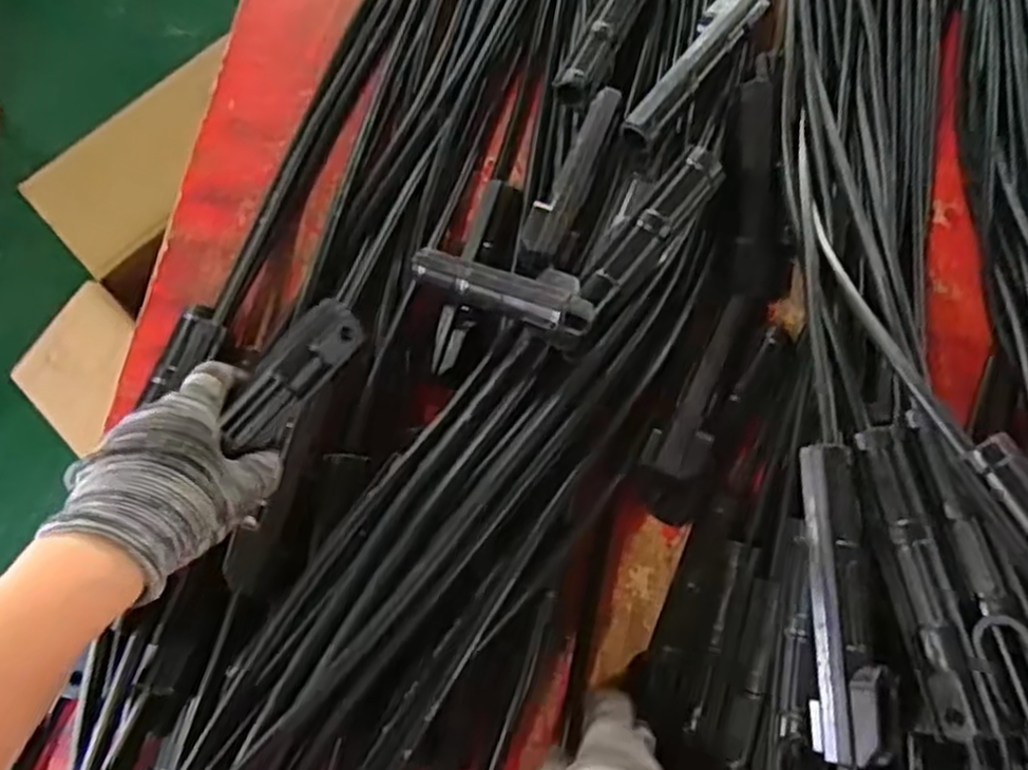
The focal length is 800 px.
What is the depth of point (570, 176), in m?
0.544
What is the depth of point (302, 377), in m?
0.420
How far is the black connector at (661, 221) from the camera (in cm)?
49.7
